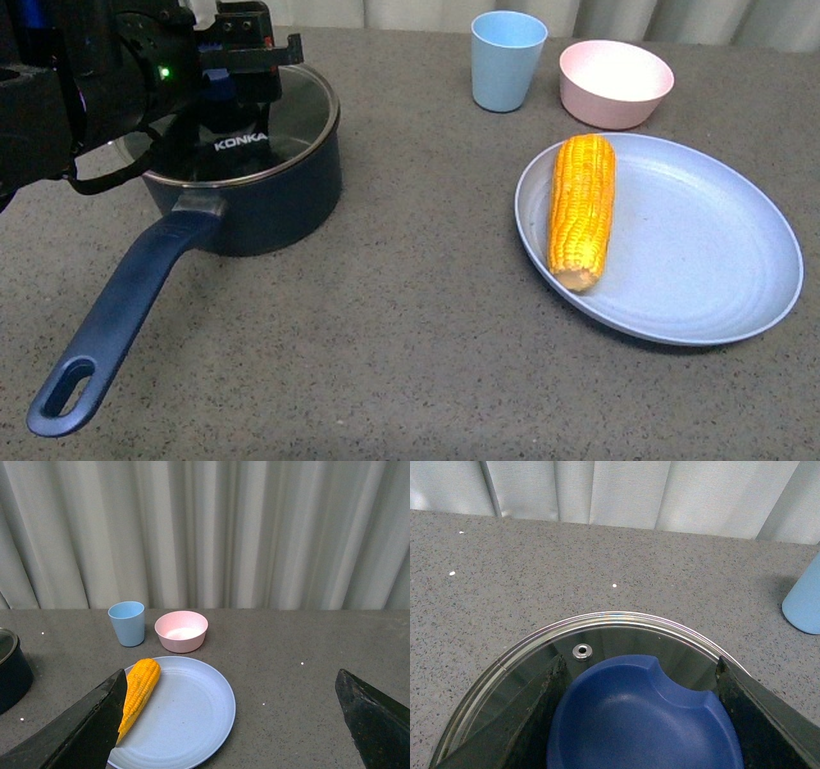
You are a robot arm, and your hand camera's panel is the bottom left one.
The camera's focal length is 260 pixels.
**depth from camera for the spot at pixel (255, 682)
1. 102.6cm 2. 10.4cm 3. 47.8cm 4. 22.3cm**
3.

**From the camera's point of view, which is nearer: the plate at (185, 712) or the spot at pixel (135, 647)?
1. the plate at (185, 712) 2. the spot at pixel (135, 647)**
1.

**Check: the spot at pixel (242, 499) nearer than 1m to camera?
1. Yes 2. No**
1.

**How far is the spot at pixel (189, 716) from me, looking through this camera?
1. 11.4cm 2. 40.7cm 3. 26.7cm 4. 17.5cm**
2.

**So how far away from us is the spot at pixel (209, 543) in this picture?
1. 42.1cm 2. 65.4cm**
2.

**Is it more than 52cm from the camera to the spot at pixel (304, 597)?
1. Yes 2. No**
1.

